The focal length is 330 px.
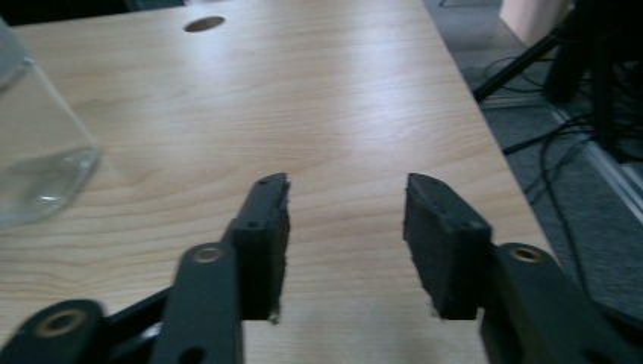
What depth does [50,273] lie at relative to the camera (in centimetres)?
15.6

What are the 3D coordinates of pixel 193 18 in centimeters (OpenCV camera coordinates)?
(-16.3, -20.8, 41.9)

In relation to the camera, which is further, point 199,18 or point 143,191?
point 199,18

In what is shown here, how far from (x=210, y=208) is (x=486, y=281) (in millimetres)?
140

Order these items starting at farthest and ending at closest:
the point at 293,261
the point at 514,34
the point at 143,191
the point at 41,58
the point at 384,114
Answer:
1. the point at 514,34
2. the point at 41,58
3. the point at 384,114
4. the point at 143,191
5. the point at 293,261

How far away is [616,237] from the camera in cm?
68.5

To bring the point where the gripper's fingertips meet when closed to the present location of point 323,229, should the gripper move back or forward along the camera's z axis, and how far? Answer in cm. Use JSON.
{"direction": "forward", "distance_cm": 4.3}

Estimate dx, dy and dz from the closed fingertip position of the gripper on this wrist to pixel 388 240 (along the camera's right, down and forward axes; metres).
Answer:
(0.021, 0.020, 0.034)

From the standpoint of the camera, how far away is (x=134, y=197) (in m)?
0.187

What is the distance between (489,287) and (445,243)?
1.3 cm

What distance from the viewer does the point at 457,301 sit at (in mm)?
74

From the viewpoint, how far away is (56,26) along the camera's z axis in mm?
476

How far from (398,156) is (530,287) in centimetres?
13.1

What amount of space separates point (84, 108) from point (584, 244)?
0.872 metres

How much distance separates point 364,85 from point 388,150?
0.078 meters

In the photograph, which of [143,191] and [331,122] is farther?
[331,122]

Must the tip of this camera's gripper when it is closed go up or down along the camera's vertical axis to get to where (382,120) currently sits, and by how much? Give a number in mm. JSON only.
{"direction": "up", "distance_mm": 46}

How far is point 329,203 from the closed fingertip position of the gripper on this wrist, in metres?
0.054

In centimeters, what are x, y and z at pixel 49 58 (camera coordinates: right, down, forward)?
(-31.6, -14.4, 38.1)

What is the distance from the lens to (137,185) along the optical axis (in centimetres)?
19.5

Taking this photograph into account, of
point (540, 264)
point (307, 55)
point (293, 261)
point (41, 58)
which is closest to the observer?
point (540, 264)

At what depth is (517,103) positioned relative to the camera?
39.69 inches

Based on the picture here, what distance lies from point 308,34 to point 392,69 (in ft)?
0.387

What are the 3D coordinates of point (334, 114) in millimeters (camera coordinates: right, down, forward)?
(9, -45, 223)

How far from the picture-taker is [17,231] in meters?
0.180

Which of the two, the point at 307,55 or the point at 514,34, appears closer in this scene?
the point at 307,55

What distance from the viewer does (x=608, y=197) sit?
2.469ft
